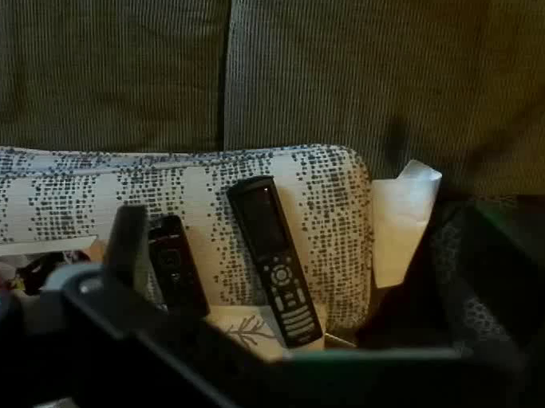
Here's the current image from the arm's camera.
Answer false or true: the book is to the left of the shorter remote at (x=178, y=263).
True.
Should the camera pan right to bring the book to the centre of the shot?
No.
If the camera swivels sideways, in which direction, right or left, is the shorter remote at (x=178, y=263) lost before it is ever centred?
Right.
